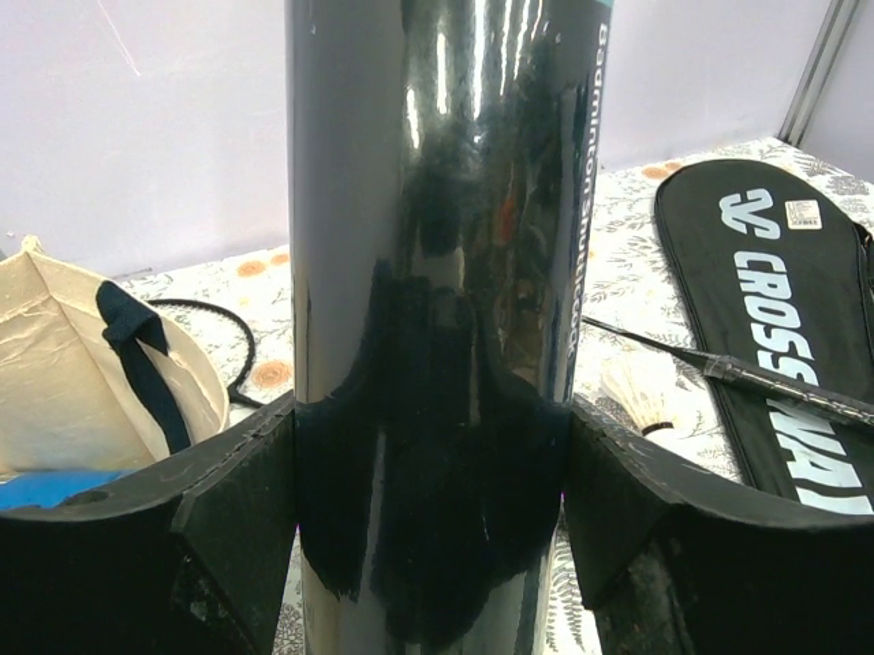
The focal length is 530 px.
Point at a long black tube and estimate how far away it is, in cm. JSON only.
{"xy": [444, 119], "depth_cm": 8.4}
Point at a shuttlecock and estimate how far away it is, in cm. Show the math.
Location: (638, 378)
Endpoints: (612, 399), (674, 398)
Size in pixels = √((674 - 612)² + (399 - 398)²) = 62 px
Real size ≈ 5.1 cm
Distance from the camera = focal length · real size / size in pixels = 530 · 5.1 / 62 = 43.6 cm
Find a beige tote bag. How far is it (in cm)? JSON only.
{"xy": [107, 388], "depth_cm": 32.8}
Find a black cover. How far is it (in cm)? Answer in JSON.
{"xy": [774, 292], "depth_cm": 57.9}
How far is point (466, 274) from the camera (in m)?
0.091
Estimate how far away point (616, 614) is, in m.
0.093
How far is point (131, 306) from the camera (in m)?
0.246
